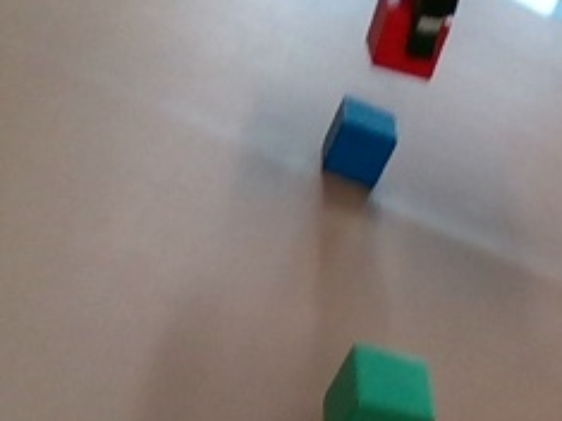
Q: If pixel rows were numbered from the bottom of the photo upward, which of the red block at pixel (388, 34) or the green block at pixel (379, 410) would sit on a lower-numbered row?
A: the green block
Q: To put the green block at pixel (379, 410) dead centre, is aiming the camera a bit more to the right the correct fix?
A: yes
